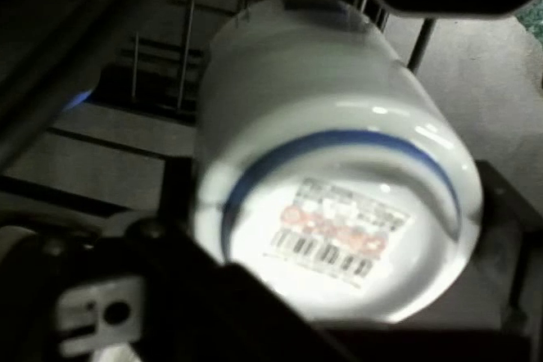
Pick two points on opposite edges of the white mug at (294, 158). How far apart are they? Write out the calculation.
Physical size ≈ 6.7 cm
Opposite edges: (194, 152), (478, 171)
Apparent size = √((478 − 194)² + (171 − 152)²) = 285 px
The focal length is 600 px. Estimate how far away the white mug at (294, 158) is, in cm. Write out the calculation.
Distance = focal length × physical size ÷ apparent size = 600 × 6.7 ÷ 285 = 14.1 cm
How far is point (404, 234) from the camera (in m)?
0.142
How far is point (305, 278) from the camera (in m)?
0.149
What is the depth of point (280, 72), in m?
0.148
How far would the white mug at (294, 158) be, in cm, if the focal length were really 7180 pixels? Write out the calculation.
Distance = focal length × physical size ÷ apparent size = 7180 × 6.7 ÷ 285 = 168.8 cm
